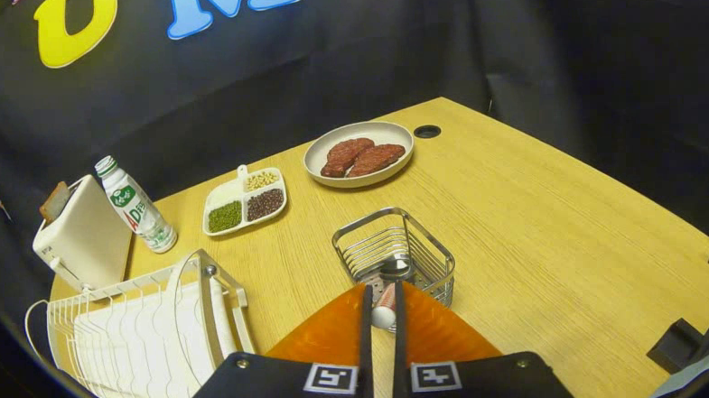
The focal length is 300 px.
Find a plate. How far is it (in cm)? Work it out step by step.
Pixel: (382, 131)
Opposite edges: (304, 164), (413, 145)
Apparent size = √((413 − 304)² + (164 − 145)²) = 111 px
Real size ≈ 18.9 cm
Distance from the camera = focal length × real size ÷ apparent size = 300 × 18.9 ÷ 111 = 51.1 cm
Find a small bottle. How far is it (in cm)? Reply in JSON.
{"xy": [161, 237], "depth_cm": 35.0}
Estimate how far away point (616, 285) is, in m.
0.20
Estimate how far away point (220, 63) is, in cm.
58.1
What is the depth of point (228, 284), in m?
0.28
